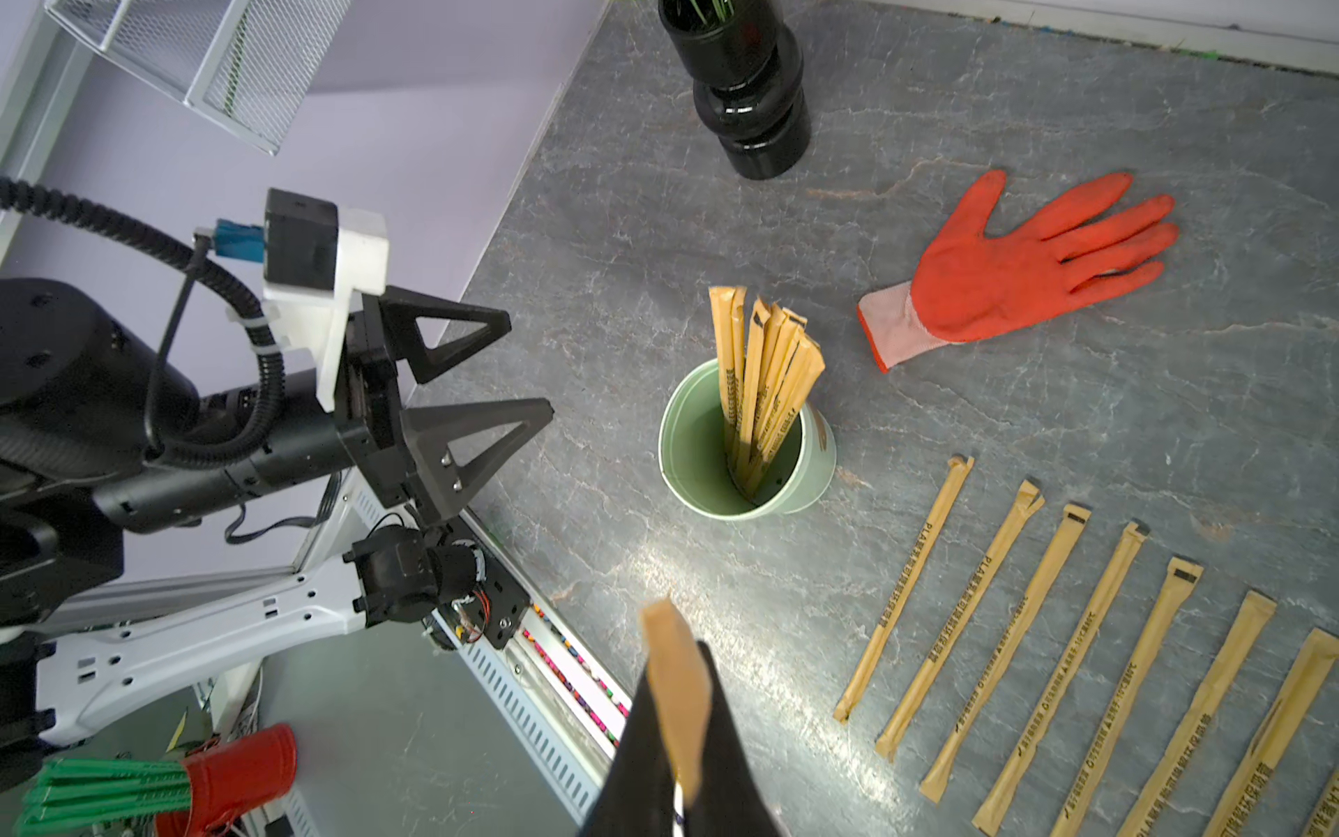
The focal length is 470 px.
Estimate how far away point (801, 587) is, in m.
0.426
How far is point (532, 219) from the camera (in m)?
0.646
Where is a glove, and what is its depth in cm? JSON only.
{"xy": [983, 289], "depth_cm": 39.0}
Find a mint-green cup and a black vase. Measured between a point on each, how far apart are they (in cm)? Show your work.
Mint-green cup: at (694, 472), depth ≈ 37.6 cm
Black vase: at (741, 56), depth ≈ 37.7 cm
Gap across the image ≈ 31.3 cm
Depth gap = 37.7 − 37.6 = 0.1 cm
Distance = √(gap across the image² + depth gap²) = √(31.3² + 0.1²) = 31.3 cm
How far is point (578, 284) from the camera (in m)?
0.591
